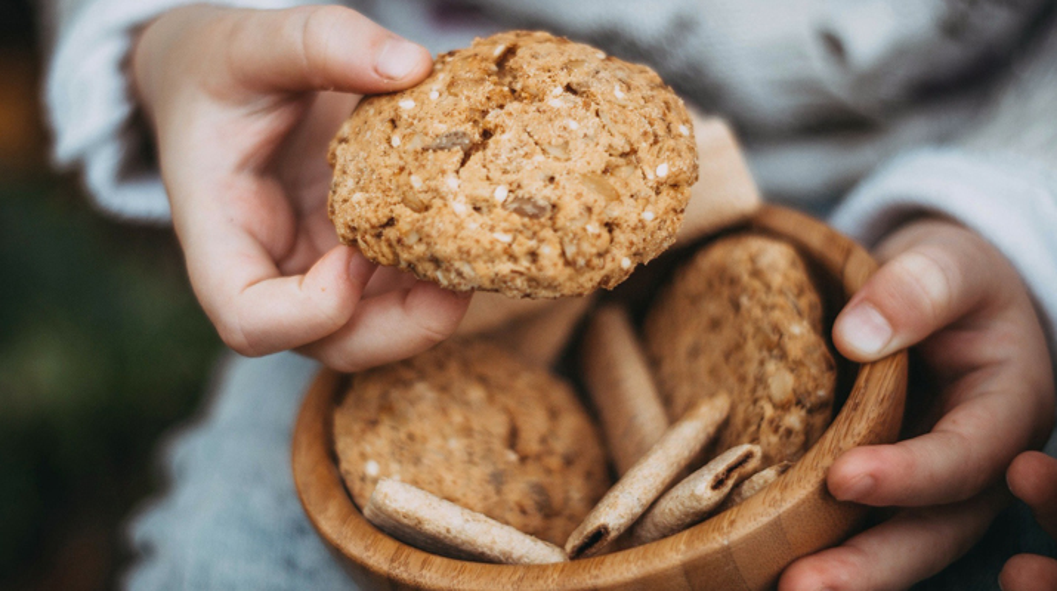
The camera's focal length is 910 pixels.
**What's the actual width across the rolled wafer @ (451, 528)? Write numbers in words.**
one centimetre

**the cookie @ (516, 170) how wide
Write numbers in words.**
seven centimetres

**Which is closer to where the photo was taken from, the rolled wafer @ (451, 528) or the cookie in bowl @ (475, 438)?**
the rolled wafer

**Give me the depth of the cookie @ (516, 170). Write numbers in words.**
sixteen centimetres

